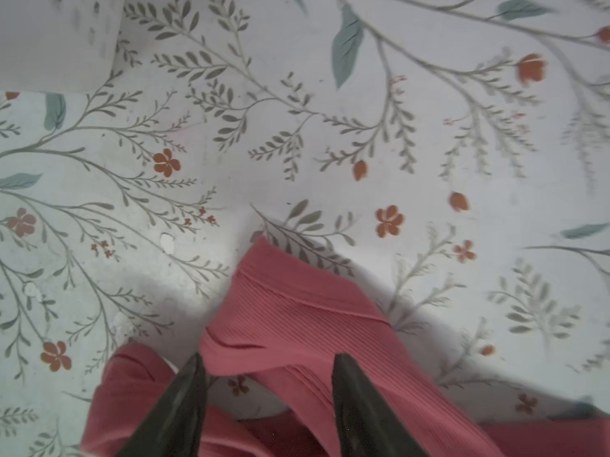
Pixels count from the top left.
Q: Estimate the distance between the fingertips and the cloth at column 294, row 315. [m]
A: The separation between the fingertips and the cloth at column 294, row 315 measures 0.040 m.
